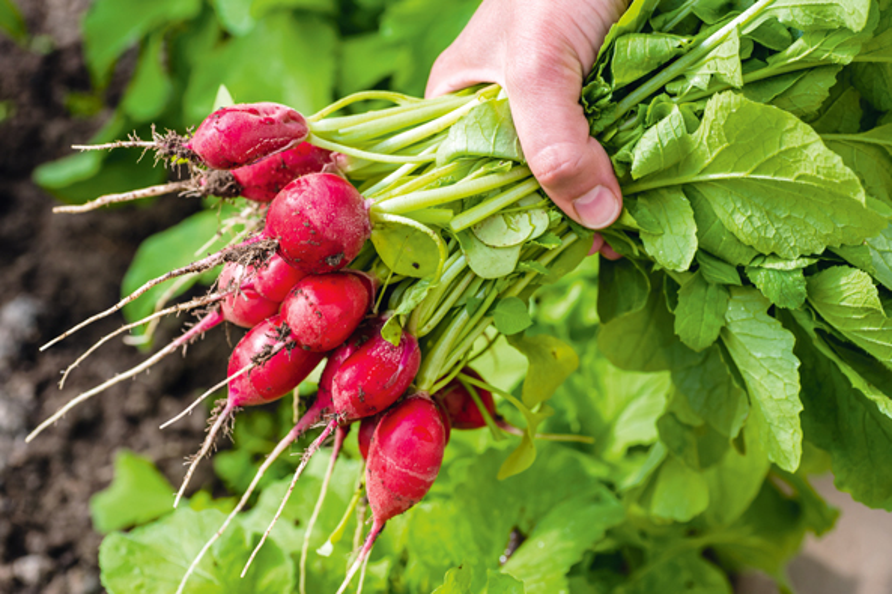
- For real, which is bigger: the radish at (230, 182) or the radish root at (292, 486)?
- The radish, I'd say.
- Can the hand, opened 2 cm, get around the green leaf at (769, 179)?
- No
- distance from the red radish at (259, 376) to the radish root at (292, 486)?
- It comes to 4.6 cm.
